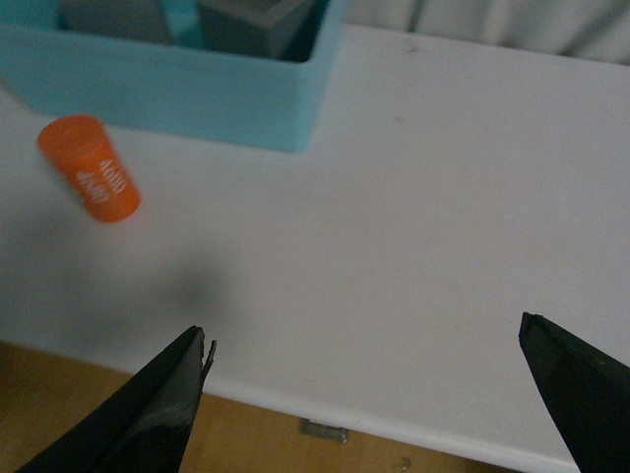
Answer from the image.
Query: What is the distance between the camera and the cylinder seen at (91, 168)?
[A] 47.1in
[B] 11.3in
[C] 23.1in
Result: B
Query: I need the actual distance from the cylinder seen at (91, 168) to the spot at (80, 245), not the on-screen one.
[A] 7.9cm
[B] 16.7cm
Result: A
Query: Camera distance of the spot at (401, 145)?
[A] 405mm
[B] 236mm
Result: A
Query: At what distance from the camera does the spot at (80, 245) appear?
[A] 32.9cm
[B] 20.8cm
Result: A
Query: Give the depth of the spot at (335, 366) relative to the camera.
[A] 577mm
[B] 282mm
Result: B
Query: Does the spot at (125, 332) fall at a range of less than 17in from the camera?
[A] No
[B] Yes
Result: B
